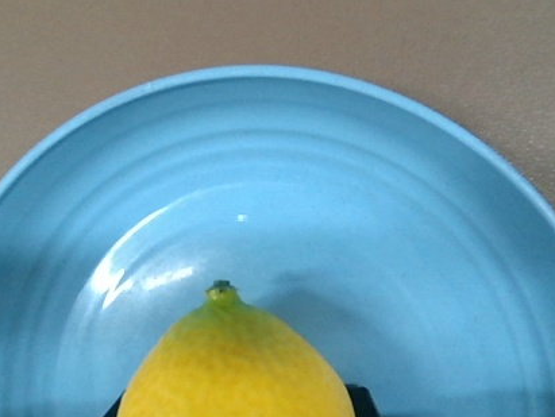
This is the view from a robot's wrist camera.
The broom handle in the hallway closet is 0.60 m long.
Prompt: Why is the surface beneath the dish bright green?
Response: It isn't bright green; the surface is brownish.

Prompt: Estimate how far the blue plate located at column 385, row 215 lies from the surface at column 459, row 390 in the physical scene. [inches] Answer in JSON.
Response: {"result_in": 2.1}

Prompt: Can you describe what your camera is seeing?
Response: A yellow fruit with a greenish stem end, resembling a lemon, is in front of a shiny blue round dish on a brownish surface, with dark parts showing on either side of the fruit.

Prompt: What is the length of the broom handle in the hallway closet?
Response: The broom handle is 0.60 m long.

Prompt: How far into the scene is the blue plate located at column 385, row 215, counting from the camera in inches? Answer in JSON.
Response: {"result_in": 5.9}

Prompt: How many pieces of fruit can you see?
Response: Just one.

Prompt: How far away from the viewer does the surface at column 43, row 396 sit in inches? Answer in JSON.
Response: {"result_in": 6.5}

